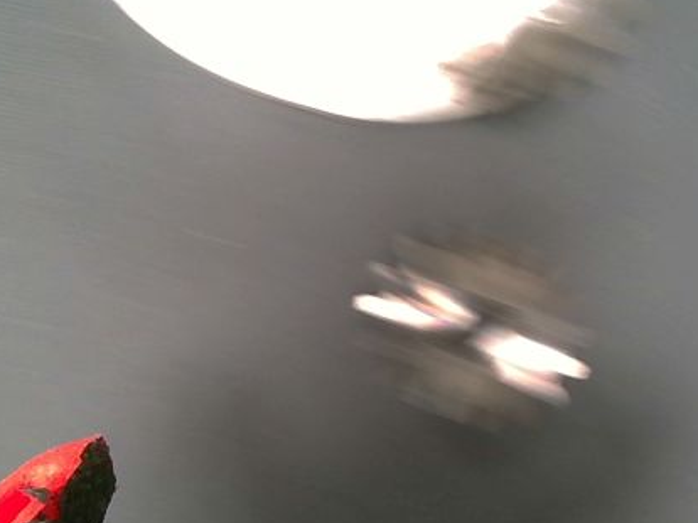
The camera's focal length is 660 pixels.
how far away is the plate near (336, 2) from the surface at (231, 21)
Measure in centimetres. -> 2.4 cm
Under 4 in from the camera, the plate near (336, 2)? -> no
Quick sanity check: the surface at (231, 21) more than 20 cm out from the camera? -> no
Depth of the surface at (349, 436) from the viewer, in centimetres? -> 17.0 cm
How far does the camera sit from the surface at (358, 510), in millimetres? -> 172 mm
